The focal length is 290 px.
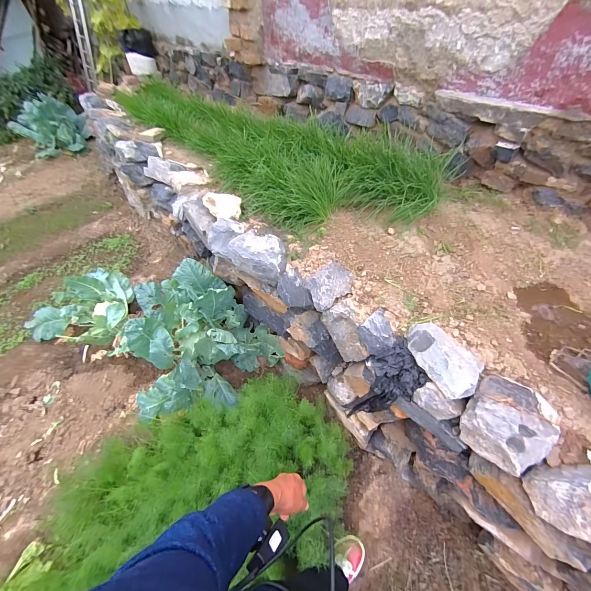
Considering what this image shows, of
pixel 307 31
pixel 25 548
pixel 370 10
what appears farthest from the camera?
pixel 307 31

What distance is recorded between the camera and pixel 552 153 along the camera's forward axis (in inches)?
42.96

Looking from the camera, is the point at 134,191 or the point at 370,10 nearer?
the point at 370,10

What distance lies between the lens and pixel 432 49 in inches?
46.17

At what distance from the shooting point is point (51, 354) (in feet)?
5.18

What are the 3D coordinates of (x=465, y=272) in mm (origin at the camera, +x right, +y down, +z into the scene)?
(629, -86, 1081)

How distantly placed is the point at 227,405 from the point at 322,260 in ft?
2.41

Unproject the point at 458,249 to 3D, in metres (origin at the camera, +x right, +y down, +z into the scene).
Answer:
(0.662, -0.188, 1.190)

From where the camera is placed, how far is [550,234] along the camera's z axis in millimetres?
1118

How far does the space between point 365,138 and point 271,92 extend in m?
0.89

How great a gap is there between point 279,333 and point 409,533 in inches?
34.48

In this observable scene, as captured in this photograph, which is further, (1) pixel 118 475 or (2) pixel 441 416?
(1) pixel 118 475

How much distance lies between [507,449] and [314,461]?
0.65 metres

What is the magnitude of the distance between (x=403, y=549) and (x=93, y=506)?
43.59 inches

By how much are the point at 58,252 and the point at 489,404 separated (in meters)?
2.64

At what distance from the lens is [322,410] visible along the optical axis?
1.28m

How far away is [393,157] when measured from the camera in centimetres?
121.7

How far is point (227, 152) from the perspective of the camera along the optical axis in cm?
148.7

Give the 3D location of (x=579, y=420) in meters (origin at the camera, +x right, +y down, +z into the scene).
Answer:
(0.680, 0.298, 0.700)

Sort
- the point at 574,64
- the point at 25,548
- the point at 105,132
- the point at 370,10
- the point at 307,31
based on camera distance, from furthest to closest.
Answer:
the point at 105,132 → the point at 307,31 → the point at 370,10 → the point at 25,548 → the point at 574,64

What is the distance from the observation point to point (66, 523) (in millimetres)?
1045

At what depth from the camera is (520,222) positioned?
1.19 metres
